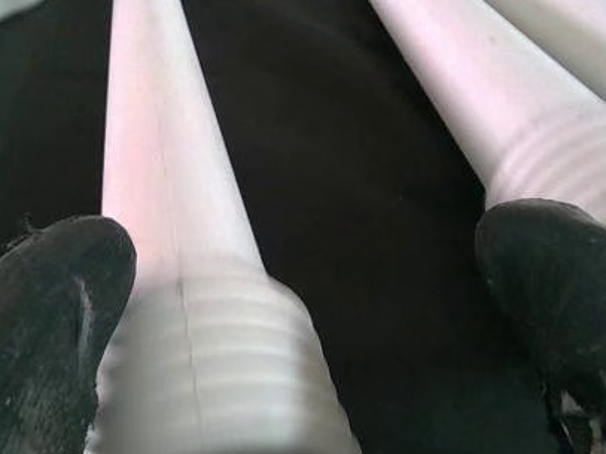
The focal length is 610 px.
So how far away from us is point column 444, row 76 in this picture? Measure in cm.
17.0 cm
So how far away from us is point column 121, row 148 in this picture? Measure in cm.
15.0 cm
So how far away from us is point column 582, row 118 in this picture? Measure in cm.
12.8 cm
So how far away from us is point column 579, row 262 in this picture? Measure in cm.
7.8 cm
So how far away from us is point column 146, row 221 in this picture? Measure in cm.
12.2 cm
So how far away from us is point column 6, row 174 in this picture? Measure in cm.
18.5 cm
